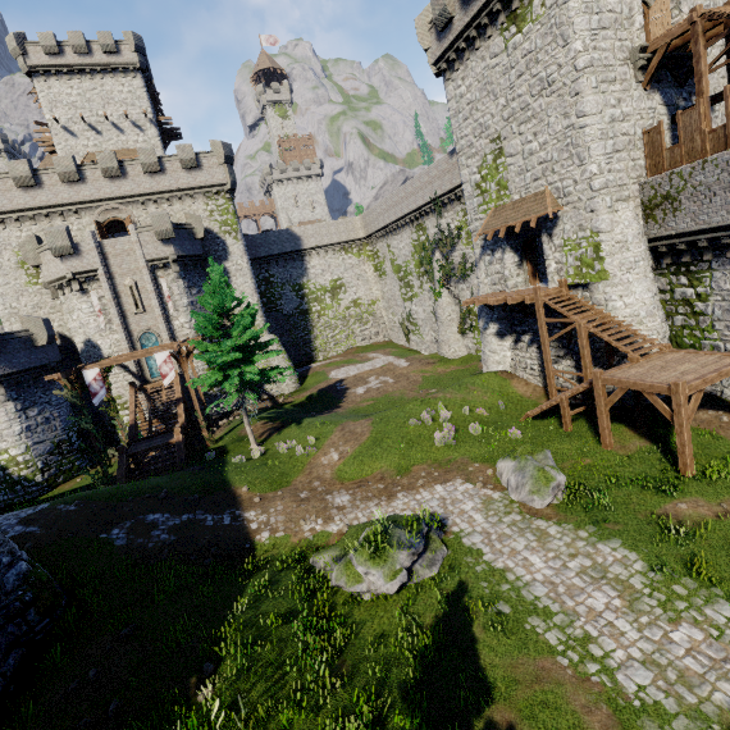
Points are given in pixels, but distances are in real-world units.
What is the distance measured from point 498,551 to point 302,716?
23.1 ft

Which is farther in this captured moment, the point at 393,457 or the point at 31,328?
the point at 31,328

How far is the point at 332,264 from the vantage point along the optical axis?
4932 cm

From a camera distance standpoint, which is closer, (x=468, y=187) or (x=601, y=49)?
(x=601, y=49)

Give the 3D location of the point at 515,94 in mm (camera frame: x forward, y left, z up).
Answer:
(20216, -7597, 13656)

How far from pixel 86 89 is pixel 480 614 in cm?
5582

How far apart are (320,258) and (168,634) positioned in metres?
42.9

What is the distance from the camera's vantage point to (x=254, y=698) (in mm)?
8846

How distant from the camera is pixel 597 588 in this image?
10.5m

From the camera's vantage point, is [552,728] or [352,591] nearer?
[552,728]

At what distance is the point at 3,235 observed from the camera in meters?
31.9

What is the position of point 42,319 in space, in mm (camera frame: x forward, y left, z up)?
(28396, 22119, 3141)

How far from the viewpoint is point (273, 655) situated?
9958 millimetres

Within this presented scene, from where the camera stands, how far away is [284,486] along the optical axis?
19894 mm

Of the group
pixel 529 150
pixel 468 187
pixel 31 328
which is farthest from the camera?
pixel 31 328

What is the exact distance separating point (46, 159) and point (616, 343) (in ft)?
255

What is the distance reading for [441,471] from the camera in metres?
18.3

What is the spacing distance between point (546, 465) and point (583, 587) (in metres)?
4.77

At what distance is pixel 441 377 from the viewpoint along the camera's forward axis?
33269 millimetres

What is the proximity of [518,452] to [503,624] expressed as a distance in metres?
7.64

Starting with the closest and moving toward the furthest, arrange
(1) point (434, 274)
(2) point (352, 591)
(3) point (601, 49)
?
(2) point (352, 591), (3) point (601, 49), (1) point (434, 274)

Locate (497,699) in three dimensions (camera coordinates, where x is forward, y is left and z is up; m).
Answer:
(8.50, -2.71, -6.83)

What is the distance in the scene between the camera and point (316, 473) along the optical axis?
67.1 ft
